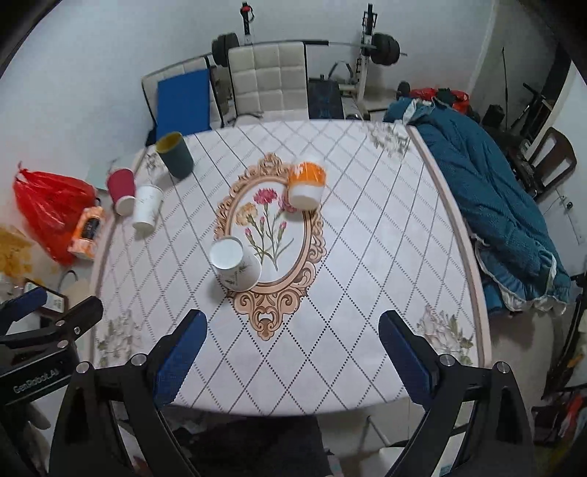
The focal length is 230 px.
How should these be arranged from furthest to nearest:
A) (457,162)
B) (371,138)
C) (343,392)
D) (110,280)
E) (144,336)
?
1. (457,162)
2. (371,138)
3. (110,280)
4. (144,336)
5. (343,392)

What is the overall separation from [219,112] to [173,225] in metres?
0.97

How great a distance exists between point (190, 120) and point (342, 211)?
3.127 ft

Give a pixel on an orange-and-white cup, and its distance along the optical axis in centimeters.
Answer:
[306,184], 40.4 centimeters

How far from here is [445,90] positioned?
4.830 ft

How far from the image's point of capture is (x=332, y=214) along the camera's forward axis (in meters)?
0.45

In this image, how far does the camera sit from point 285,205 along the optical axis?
460 mm

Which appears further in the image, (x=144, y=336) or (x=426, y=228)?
(x=426, y=228)

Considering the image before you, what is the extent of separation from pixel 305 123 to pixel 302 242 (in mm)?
383

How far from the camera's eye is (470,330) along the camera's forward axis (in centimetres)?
32.6

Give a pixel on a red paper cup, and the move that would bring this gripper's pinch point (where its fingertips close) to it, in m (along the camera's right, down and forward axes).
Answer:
(121, 190), offset (-0.427, -0.184, 0.310)

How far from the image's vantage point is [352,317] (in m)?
0.36

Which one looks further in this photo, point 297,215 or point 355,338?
point 297,215

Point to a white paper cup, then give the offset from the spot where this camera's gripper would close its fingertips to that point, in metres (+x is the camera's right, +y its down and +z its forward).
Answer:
(147, 206), offset (-0.316, -0.129, 0.289)

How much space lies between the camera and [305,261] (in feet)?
1.34

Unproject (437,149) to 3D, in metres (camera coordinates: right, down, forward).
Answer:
(0.913, -0.623, 1.104)

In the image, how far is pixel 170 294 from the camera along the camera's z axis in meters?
0.39

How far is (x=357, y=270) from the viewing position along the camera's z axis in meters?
0.40

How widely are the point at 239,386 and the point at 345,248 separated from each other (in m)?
0.31

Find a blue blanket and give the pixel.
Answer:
(488,206)

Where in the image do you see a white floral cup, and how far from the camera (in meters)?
(235, 263), 0.318 meters

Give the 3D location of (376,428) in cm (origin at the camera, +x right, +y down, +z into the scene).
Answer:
(41.3, 86.3, 78.4)
